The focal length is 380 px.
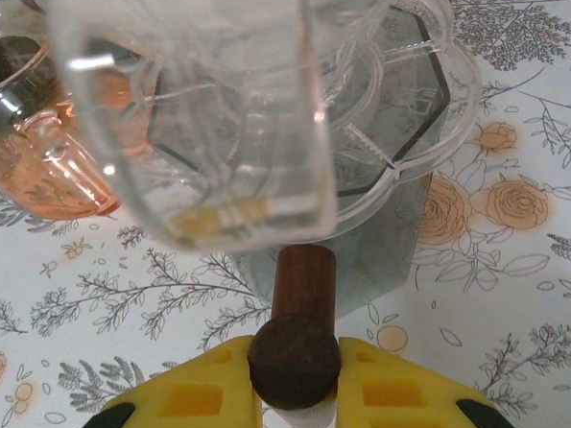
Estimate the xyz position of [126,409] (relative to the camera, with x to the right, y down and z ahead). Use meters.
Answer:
(-0.027, 0.033, 0.062)

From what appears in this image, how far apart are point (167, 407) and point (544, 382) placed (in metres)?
0.148

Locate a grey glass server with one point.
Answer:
[388,246]

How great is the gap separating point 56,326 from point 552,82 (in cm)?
29.7

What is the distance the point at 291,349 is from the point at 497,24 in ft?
0.812

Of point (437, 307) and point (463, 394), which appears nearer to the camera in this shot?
point (463, 394)

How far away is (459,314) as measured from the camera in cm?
16.1

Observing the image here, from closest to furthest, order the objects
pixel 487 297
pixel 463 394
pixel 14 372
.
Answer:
pixel 463 394, pixel 487 297, pixel 14 372

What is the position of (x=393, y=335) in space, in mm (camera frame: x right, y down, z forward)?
(47, 53, 162)

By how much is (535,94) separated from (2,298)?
1.032 feet

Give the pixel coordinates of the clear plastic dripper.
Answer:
(268, 110)

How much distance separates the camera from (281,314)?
8.9 centimetres

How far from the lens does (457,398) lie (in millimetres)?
63

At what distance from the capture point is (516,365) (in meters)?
0.149

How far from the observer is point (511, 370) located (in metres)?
0.148

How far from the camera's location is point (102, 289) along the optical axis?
19.8cm

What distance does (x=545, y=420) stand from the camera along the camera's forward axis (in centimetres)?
13.9

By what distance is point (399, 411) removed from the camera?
60mm
